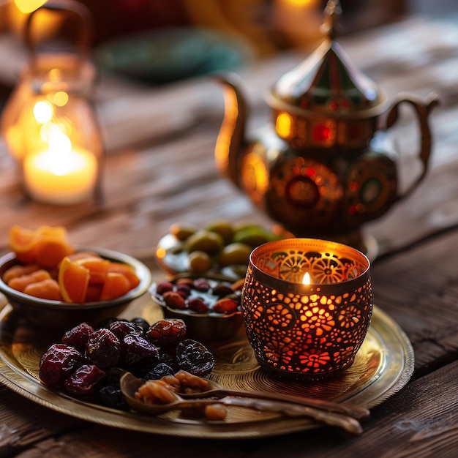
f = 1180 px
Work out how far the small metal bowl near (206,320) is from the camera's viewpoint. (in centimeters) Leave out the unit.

77.2

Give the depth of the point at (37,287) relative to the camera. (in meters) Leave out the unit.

0.777

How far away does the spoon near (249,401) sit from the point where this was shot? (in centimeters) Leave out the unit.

70.0

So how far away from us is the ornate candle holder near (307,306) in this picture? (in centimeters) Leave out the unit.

71.0

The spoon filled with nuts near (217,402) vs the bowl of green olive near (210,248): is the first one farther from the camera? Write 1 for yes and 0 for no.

0

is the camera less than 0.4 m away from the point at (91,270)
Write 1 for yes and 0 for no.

0

